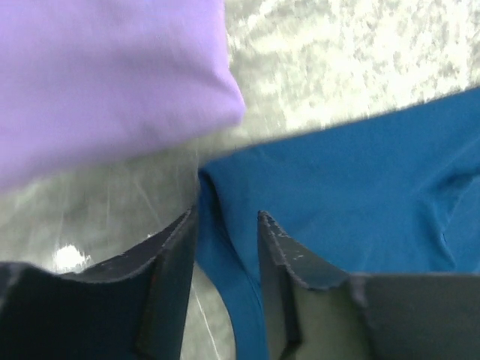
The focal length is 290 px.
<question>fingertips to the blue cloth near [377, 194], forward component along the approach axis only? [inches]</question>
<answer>2.7 inches</answer>
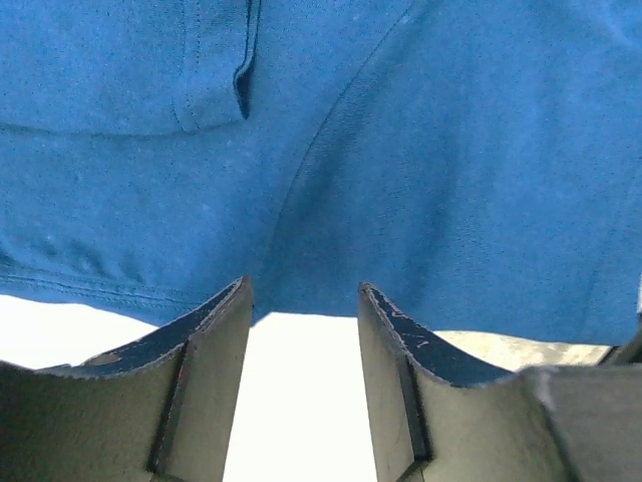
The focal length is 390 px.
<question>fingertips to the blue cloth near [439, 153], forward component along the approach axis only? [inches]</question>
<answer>2.4 inches</answer>
